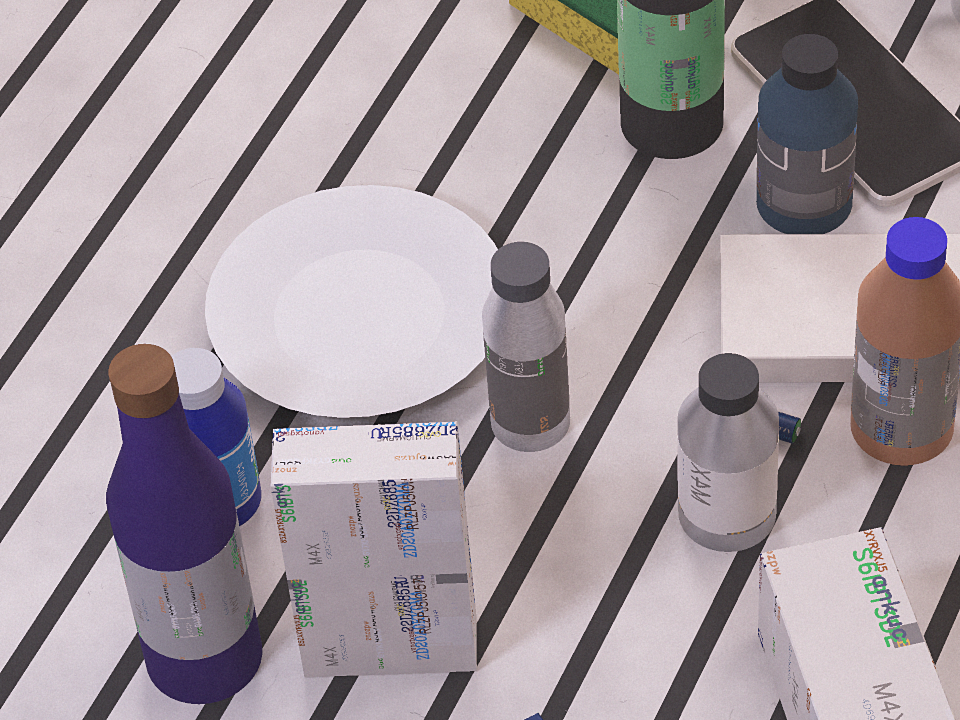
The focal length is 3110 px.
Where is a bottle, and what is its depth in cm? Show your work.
Pixel: (727, 456)
Opposite edges: (677, 452), (777, 452)
Apparent span = 777 - 677 = 100 px
True span ~ 5.0 cm
Depth = focal length * true span / apparent span = 3110 * 5.0 / 100 = 155.5 cm
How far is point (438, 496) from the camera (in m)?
1.46
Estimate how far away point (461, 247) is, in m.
1.74
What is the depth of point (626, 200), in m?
1.77
